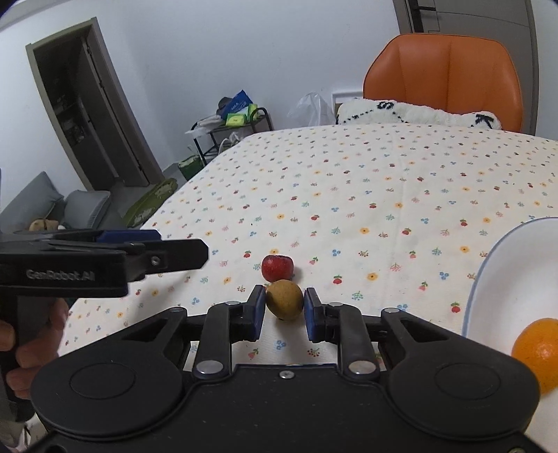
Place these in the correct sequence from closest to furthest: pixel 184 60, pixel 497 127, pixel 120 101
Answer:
pixel 497 127 < pixel 184 60 < pixel 120 101

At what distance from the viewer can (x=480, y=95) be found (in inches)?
17.64

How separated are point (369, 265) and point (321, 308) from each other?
0.098 metres

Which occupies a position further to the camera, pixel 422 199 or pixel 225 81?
pixel 225 81

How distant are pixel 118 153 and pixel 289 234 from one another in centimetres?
308.2

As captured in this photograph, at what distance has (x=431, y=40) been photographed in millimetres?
506

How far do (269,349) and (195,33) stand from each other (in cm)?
217.7

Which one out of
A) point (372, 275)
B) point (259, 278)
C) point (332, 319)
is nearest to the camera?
point (332, 319)

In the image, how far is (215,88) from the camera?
179.8cm

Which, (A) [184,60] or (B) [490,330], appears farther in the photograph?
(A) [184,60]

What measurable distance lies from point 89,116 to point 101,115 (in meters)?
0.345

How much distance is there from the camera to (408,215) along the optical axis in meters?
0.217

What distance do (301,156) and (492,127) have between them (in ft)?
1.478

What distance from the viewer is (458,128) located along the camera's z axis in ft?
1.079

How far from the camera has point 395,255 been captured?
0.189 m

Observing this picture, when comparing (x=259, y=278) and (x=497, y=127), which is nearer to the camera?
(x=259, y=278)

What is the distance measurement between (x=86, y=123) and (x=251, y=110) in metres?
2.438

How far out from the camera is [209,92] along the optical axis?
1849mm

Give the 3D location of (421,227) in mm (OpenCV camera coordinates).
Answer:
(115, -3, 202)

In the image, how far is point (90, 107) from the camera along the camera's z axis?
2.092 metres

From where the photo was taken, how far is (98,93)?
190.2 centimetres

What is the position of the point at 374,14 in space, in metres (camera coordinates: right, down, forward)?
(0.496, -1.232, 1.039)

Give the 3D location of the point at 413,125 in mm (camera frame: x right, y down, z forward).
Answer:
(207, -172, 367)
